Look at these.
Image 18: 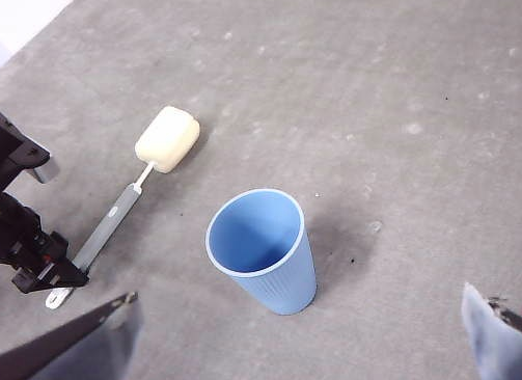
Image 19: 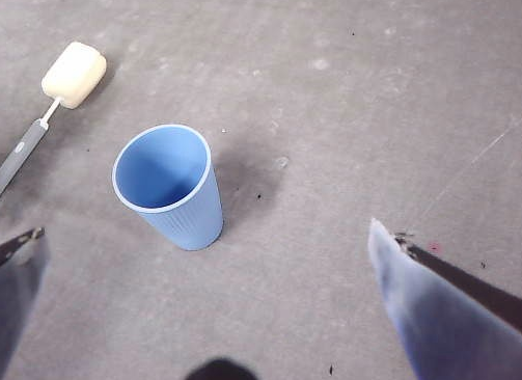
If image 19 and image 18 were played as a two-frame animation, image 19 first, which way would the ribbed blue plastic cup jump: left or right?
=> right
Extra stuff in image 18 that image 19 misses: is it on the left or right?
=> left
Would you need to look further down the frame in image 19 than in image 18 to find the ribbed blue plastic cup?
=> no
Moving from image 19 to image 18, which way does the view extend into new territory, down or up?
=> up
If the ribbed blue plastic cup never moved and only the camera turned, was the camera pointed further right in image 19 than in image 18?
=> yes
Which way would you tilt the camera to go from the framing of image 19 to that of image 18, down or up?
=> up
